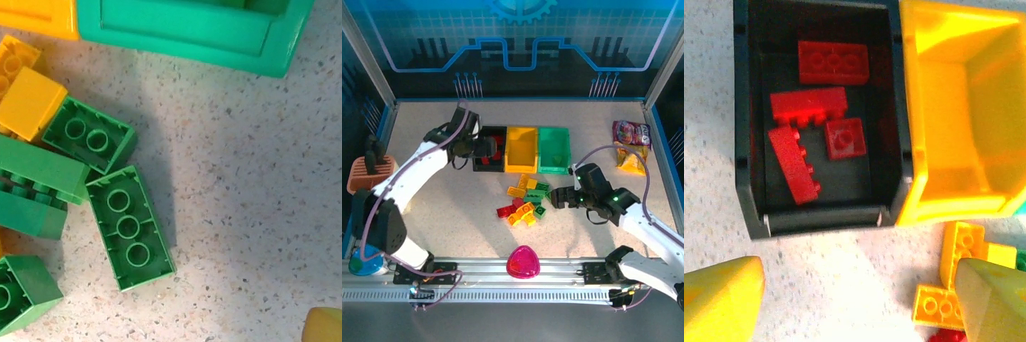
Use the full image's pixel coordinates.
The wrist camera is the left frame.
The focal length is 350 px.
**Question:** What is the depth value of the green bin at (197, 26) (millimetres)? A rough figure will do. Answer in JSON.
**Answer:** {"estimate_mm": 184}

**Question:** What is the depth value of the green bricks at (129, 227) (millimetres)? A rough figure will do. Answer in JSON.
**Answer:** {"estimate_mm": 201}

**Question:** I'd like to know the width of the green bricks at (129, 227). In millimetres, please. A rough figure will do. Answer in JSON.
**Answer:** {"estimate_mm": 32}

**Question:** What's the physical length of the green bricks at (129, 227) (millimetres)? A rough figure will do. Answer in JSON.
**Answer:** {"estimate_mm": 63}

**Question:** I want to know how far the green bin at (197, 26) is from the green bricks at (129, 227). In millimetres, please. A rough figure will do. Answer in JSON.
**Answer:** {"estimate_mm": 114}

